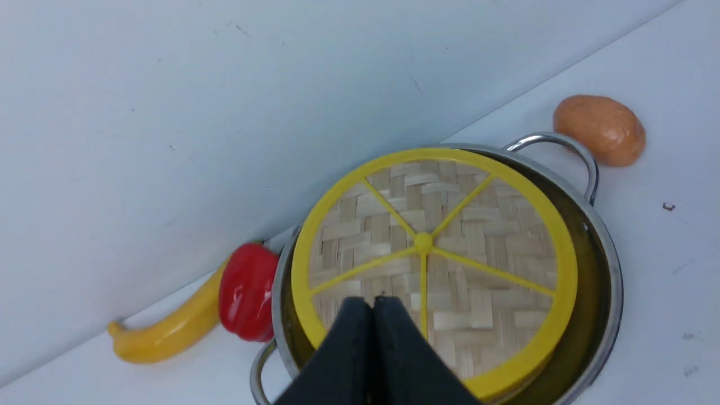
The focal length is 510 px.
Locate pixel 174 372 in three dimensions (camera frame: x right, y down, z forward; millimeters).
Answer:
(-181, 158, 491)

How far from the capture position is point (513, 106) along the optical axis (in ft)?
1.925

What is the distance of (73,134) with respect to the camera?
0.363 m

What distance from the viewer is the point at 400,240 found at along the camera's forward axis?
39.3cm

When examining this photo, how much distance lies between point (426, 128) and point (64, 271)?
0.373 metres

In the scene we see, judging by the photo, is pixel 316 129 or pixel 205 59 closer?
pixel 205 59

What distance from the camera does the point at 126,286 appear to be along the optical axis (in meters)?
0.505

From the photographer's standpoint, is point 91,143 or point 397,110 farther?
point 397,110

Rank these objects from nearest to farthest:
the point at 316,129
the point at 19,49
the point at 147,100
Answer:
the point at 19,49 < the point at 147,100 < the point at 316,129

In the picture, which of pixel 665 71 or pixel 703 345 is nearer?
pixel 703 345

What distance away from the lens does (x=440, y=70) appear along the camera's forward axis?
0.490 meters

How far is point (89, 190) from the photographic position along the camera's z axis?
406 mm

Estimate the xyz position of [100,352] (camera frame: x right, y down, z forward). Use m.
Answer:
(-0.269, 0.148, 0.524)

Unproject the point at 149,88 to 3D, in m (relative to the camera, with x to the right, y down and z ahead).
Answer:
(-0.152, -0.086, 0.365)

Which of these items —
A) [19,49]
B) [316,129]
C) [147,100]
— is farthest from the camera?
[316,129]

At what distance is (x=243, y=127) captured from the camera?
0.431 m

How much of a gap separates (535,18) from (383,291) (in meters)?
0.313

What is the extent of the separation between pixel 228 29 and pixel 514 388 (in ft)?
1.034

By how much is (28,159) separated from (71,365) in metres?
0.262

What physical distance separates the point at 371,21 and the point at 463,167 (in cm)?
14.1

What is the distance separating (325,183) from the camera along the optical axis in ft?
1.744

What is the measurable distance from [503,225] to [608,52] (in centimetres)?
34.0

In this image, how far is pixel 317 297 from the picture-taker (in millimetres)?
390
